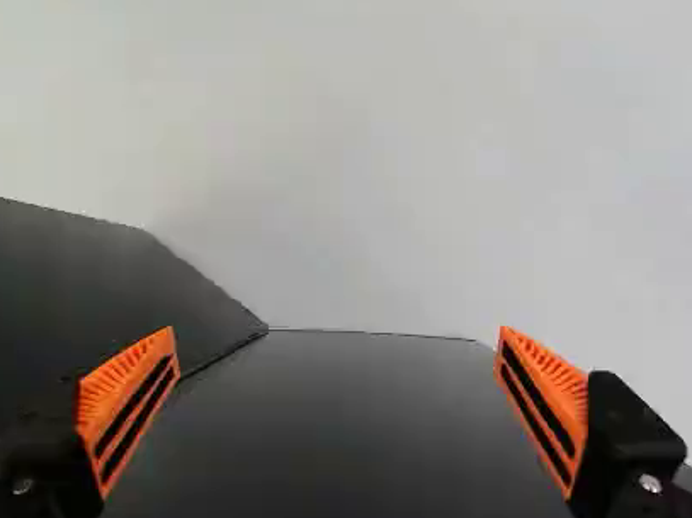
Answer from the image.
What's the camera's distance to the point at (691, 413)? Use centimetres. Tell me briefly. Its depth is about 87.6 centimeters.
how about the point at (516, 238), is it farther than 60 centimeters from the camera
(yes/no) Yes.
how about the point at (63, 116), is it farther than 210 centimeters from the camera
(yes/no) No.
